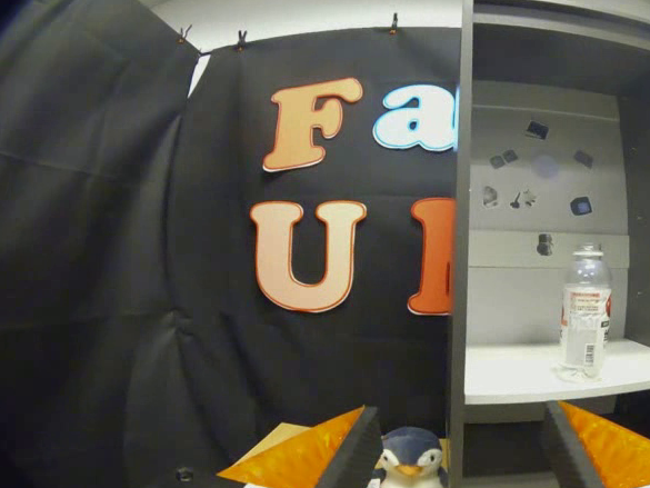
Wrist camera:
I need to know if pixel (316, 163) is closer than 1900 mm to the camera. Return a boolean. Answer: true
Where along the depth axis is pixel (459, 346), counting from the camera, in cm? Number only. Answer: 34.5
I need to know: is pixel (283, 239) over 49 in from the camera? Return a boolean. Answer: false
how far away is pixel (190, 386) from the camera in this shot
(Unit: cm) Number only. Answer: 95.6
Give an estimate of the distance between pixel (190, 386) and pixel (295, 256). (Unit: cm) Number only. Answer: 56.4
